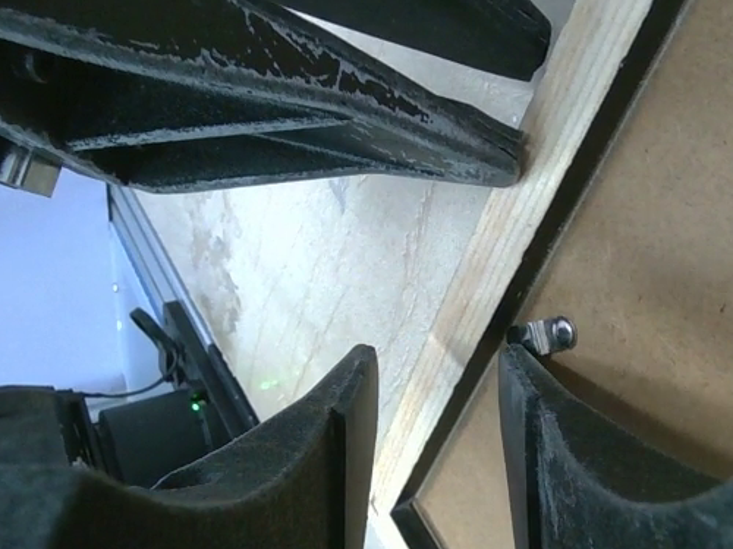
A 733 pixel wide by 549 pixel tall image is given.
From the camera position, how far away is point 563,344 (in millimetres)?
135

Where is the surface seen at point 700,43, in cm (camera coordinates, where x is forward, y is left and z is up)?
(9.8, -5.4, 3.8)

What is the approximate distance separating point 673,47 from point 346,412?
0.081m

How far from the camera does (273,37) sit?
0.300ft

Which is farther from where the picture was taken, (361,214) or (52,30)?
(361,214)

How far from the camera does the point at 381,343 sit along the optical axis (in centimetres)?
22.7

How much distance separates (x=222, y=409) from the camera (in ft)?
1.285

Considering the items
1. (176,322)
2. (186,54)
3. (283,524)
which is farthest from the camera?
(176,322)

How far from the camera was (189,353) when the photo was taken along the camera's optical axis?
16.96 inches

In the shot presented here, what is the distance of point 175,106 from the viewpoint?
0.112m

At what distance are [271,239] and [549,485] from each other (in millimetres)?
238

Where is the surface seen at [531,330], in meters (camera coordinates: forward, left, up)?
(0.142, -0.038, -0.013)

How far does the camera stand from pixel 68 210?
2.016 feet

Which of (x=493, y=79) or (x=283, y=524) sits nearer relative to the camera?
(x=283, y=524)

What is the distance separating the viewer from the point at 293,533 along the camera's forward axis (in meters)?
0.065

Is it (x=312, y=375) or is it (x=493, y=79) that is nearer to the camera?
(x=493, y=79)

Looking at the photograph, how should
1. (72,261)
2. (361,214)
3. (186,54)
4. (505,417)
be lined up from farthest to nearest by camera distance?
(72,261) → (361,214) → (505,417) → (186,54)

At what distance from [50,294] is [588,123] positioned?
647mm

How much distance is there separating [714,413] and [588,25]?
72 mm

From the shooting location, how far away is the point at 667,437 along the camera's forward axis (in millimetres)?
115

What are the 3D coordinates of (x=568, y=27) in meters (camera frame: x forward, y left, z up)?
(0.109, -0.035, 0.043)

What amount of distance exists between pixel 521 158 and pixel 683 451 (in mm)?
65

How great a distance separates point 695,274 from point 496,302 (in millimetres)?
45
